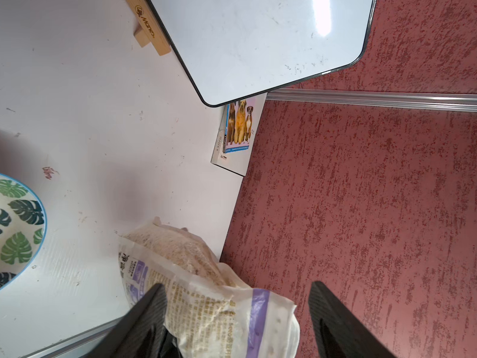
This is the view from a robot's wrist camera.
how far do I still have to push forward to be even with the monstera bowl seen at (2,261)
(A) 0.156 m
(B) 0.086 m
B
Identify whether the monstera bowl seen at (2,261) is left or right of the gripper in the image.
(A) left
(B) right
A
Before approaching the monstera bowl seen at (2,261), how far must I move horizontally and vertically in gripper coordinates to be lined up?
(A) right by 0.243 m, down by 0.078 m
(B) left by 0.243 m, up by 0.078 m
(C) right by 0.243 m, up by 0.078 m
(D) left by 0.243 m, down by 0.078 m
D
